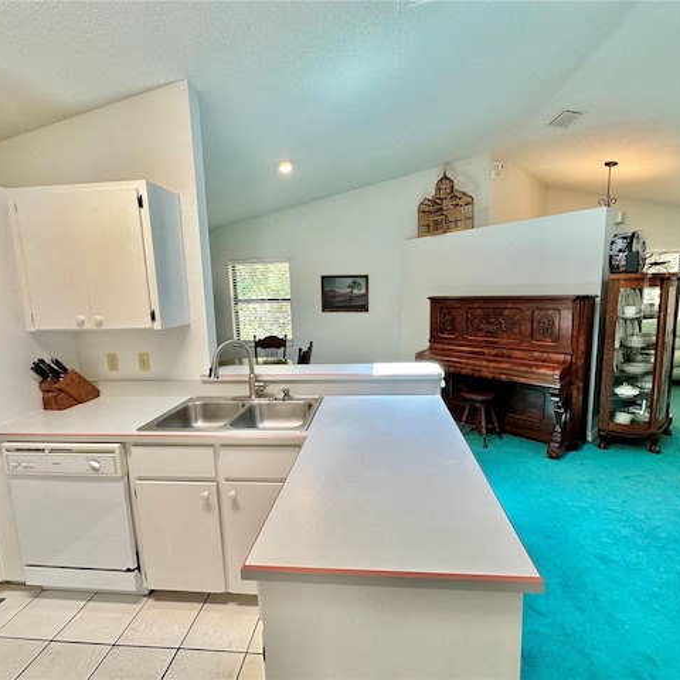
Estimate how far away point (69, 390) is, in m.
2.127
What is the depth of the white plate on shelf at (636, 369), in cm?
341.7
